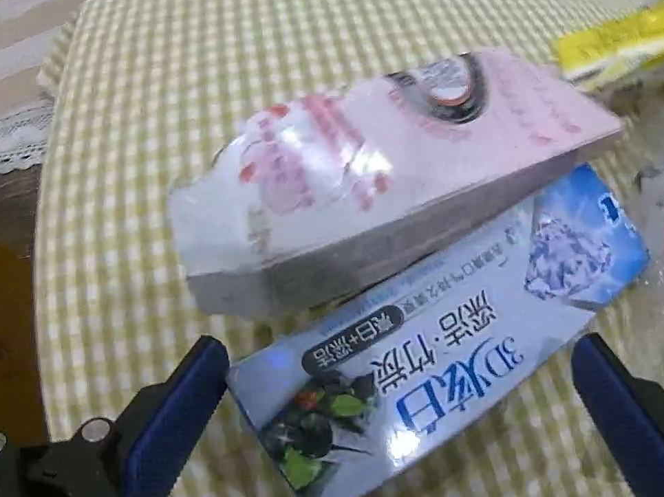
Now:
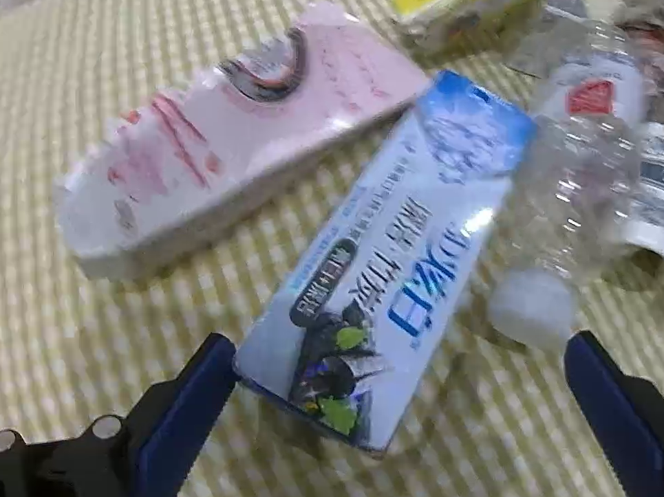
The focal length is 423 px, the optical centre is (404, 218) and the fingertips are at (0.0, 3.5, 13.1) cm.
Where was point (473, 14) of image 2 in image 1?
[639, 83]
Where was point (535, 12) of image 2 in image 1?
out of view
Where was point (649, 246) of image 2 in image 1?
out of view
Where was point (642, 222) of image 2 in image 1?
out of view
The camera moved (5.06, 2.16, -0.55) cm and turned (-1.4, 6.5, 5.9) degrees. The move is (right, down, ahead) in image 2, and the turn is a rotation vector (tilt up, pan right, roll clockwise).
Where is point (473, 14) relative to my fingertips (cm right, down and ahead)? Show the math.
Match in image 1: (639, 83)
Lens distortion: too large to triangulate
Estimated depth ≈ 18.5 cm
Right of the camera ≈ 3.3 cm
Down from the camera ≈ -9.8 cm
Offset = (right, down, depth) - fingertips = (3.3, -9.8, 18.5) - (0.0, 3.5, 13.1) = (3.3, -13.3, 5.4) cm
Between the fingers? no
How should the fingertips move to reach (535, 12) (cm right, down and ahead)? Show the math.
Match in image 1: out of view, so can't triangulate
Estimated depth ≈ 20.4 cm
Right of the camera ≈ 7.2 cm
Down from the camera ≈ -11.3 cm
Offset = (right, down, depth) - fingertips = (7.2, -11.3, 20.4) - (0.0, 3.5, 13.1) = (7.2, -14.8, 7.3) cm
Between the fingers? no
